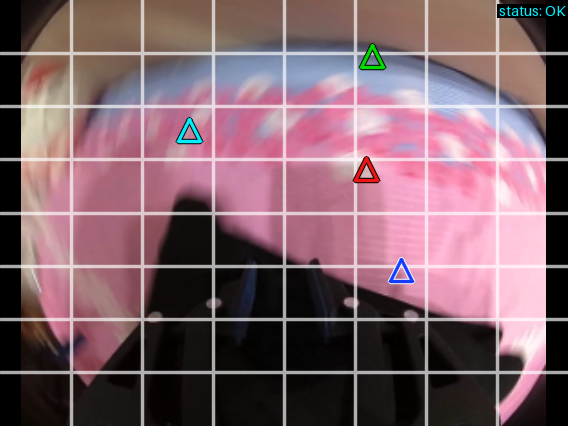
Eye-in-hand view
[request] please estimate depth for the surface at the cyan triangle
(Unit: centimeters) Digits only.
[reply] 21.6
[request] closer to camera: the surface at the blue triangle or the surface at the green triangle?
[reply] surface at the blue triangle
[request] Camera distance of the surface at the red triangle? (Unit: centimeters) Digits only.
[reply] 16.1
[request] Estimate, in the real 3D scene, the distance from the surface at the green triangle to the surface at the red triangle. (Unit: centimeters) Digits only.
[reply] 16.5
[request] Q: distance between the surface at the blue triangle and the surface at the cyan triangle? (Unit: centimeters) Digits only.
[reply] 26.7
